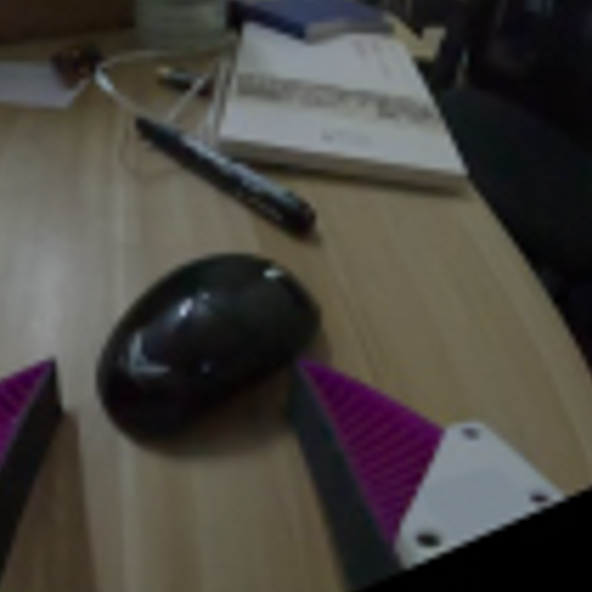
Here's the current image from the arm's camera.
distance from camera to the spot at pixel <425, 498>: 3.6 inches
distance camera to the spot at pixel <25, 284>: 8.9 inches
Euclidean the spot at pixel <109, 391>–the spot at pixel <425, 498>: 5.2 inches
depth at the spot at pixel <121, 397>: 7.1 inches
the spot at pixel <109, 391> depth: 7.1 inches
range the spot at pixel <121, 397> to the spot at pixel <245, 538>: 2.9 inches
